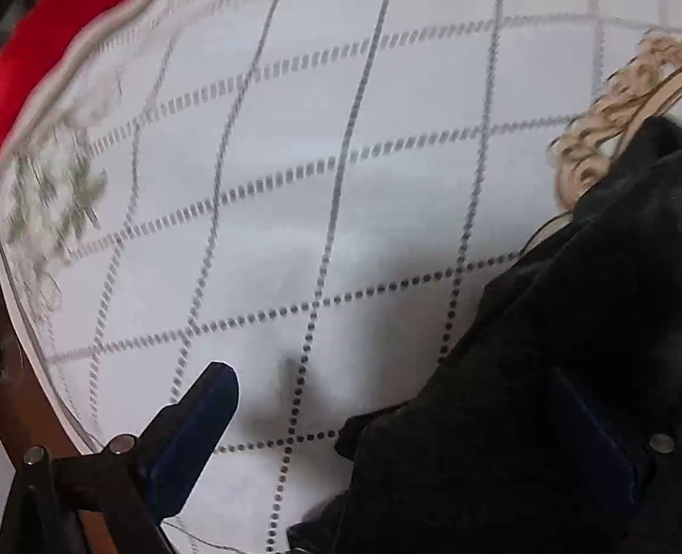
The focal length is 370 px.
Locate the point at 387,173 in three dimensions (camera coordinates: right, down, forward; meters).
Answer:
(0.014, -0.032, 0.110)

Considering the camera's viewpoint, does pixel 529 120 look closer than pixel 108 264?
Yes

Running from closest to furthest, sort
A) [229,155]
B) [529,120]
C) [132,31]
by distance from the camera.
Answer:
[529,120] → [229,155] → [132,31]

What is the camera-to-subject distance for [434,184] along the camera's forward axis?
10.6 cm

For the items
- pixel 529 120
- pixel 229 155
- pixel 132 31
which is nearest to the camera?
pixel 529 120

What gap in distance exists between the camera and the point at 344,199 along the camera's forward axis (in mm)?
112

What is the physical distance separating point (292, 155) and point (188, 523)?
0.15m

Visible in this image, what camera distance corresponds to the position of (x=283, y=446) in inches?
4.44

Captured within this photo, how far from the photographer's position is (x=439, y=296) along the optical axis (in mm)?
105

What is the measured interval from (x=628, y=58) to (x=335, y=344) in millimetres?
158

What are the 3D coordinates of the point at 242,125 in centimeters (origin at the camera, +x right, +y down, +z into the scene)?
(-3.7, -5.5, 12.3)

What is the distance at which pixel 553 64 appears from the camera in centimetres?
10.1

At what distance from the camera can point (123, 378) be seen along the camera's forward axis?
13.1 centimetres

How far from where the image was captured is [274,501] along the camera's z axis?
0.364 ft

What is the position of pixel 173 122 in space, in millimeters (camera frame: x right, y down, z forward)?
(-72, -62, 132)

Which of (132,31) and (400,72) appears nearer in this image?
(400,72)

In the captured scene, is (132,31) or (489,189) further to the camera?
(132,31)

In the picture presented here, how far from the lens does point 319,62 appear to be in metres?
0.12

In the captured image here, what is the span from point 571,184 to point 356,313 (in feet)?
0.26

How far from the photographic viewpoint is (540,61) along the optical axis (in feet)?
0.33

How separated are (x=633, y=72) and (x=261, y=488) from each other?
212 millimetres

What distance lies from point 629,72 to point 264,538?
0.759ft

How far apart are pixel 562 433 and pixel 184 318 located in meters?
0.13
